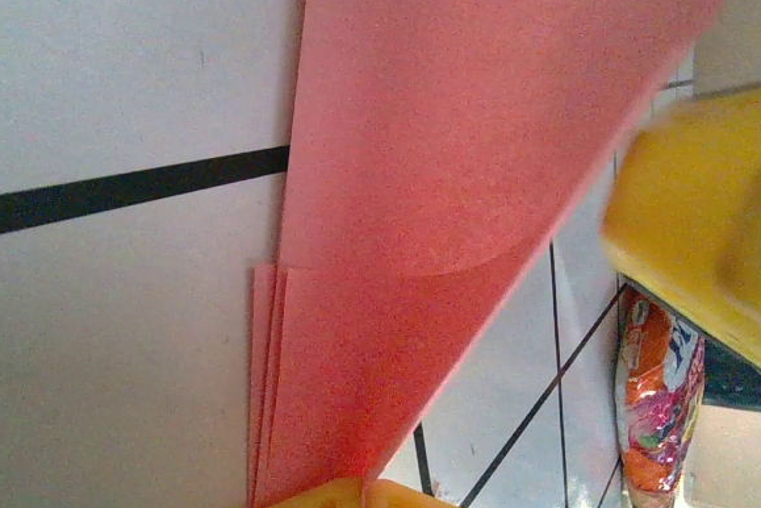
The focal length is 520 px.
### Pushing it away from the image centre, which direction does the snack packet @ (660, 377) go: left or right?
right

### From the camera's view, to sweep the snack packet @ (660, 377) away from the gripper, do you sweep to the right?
yes

